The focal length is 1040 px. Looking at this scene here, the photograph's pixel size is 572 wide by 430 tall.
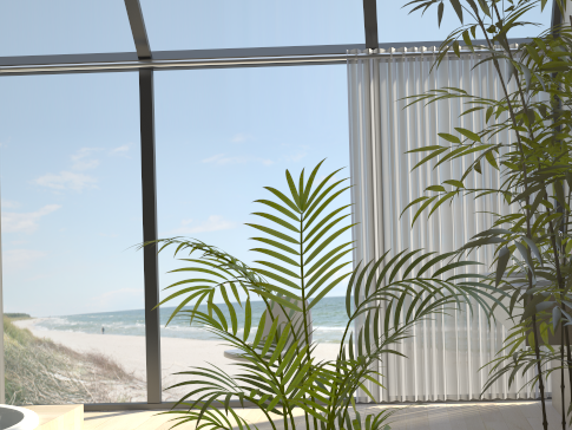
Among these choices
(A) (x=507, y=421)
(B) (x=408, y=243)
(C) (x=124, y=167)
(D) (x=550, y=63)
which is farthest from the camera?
(C) (x=124, y=167)

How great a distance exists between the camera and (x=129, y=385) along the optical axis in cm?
1635

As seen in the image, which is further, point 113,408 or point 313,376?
point 113,408

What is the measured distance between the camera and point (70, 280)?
16.2 meters

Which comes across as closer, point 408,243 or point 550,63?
point 550,63

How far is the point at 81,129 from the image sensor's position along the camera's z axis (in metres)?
16.3

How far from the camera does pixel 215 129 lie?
16.6 m

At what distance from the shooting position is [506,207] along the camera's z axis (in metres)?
6.02

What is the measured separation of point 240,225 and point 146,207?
10.2 meters

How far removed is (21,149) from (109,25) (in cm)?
234

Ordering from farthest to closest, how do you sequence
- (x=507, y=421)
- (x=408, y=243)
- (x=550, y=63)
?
(x=408, y=243) → (x=507, y=421) → (x=550, y=63)

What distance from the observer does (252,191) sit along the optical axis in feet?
54.6

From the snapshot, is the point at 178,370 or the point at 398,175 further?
the point at 178,370

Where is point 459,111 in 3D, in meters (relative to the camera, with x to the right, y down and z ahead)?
(1.01, -0.60, 6.04)

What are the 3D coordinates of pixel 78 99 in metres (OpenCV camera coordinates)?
(-3.15, -1.76, 16.29)

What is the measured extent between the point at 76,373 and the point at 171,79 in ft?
15.6

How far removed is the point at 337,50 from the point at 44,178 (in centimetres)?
1059

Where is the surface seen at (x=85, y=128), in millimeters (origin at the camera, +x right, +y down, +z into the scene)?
(-3051, -1327, 16305)

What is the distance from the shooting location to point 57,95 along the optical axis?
638 inches

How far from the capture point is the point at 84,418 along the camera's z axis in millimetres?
6127

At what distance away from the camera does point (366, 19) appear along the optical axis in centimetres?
609

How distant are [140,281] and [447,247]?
35.7 feet

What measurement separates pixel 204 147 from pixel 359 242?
1072 centimetres
